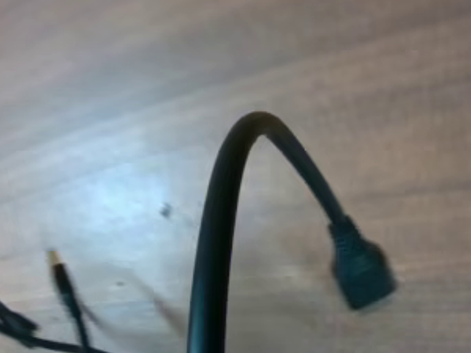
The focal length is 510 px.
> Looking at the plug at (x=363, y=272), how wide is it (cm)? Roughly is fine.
Approx. 3 cm
